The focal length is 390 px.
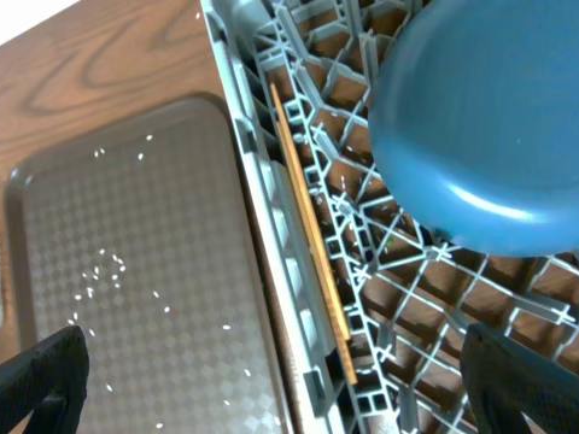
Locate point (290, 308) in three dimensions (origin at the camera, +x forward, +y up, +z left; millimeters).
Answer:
(268, -62, 0)

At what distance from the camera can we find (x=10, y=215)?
0.461 metres

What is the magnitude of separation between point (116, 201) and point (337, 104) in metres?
0.259

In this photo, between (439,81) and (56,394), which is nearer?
(56,394)

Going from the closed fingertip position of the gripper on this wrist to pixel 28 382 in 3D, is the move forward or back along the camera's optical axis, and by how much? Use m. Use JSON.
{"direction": "back", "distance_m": 0.028}

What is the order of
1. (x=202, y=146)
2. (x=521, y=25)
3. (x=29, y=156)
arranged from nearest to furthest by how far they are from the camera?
(x=521, y=25), (x=202, y=146), (x=29, y=156)

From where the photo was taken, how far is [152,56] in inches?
17.20

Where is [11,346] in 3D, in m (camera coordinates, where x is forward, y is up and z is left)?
(0.450, -0.154, 0.329)

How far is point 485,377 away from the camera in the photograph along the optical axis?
8.3 cm

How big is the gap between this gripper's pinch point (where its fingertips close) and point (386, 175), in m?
0.211

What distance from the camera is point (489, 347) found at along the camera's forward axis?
0.081 m

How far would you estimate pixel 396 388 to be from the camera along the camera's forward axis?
319 millimetres

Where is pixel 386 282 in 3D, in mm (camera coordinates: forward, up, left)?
(345, -57, -85)

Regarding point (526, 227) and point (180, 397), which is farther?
point (180, 397)

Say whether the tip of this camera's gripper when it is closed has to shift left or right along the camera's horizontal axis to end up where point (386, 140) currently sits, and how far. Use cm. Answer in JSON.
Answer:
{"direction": "right", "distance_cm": 6.9}

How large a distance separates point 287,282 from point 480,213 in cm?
13.1

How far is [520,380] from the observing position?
7.2 cm

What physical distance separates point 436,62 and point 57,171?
423mm

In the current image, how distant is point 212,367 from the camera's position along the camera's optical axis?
38.1 centimetres

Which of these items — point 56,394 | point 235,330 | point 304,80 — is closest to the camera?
point 56,394

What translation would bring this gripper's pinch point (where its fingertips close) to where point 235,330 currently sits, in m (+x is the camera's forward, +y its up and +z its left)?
(0.282, -0.076, 0.049)

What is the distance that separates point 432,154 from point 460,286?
13.7cm

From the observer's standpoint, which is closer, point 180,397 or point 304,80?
point 304,80

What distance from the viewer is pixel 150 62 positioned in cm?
43.7

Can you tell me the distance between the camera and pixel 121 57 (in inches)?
17.67

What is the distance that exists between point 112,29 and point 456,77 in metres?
0.402

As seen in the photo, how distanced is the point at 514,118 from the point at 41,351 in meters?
0.255
